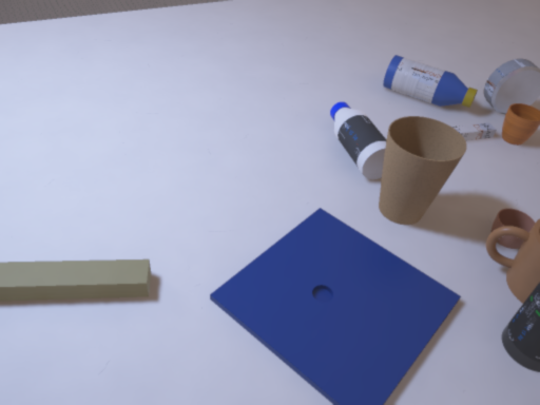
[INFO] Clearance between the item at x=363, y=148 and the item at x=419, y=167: 0.025 m
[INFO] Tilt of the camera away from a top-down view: 48°
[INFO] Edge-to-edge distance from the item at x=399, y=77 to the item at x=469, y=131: 0.041 m
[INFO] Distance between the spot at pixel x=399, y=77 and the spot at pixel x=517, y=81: 0.178 m
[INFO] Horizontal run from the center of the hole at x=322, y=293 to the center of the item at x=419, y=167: 0.177 m
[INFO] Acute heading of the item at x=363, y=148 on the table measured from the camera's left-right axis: 72°
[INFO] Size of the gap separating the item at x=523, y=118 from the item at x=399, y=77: 0.054 m
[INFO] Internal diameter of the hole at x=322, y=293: 0.021 m
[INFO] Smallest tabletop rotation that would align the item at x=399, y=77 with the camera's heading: 63°
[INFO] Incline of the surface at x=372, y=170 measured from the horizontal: 90°
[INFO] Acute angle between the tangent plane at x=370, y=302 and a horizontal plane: 0°
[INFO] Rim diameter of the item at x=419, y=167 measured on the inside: 0.081 m
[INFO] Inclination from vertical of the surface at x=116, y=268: 90°
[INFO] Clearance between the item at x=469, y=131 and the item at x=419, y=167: 0.161 m
